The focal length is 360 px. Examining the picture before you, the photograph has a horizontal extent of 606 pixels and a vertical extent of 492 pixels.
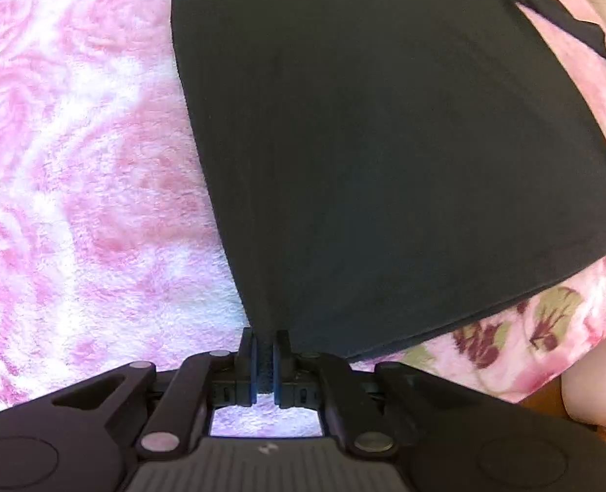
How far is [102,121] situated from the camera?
0.626 feet

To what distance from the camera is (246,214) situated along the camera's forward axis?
19.6 cm

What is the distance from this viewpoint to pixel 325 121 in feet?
0.714

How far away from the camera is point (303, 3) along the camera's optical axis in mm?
241

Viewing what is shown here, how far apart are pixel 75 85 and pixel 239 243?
157 millimetres

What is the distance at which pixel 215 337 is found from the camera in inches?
7.07

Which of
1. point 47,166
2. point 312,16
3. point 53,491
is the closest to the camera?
point 53,491

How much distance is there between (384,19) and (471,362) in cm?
27.7

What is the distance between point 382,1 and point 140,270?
29.7 cm

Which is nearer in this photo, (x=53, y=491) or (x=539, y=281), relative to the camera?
(x=53, y=491)

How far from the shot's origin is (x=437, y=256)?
217 mm

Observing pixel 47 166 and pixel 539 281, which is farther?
pixel 539 281

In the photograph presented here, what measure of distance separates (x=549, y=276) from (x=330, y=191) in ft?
0.650

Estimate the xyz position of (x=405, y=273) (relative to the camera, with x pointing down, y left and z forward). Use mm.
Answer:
(16, -60, 208)

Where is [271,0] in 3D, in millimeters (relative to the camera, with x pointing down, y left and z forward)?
(-189, 20, 234)

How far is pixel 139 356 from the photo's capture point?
0.544 ft

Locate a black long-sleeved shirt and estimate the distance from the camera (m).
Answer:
(372, 142), 0.222 m

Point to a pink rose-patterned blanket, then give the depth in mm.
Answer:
(30, 174), 168 mm

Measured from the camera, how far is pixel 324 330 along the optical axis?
0.190 metres
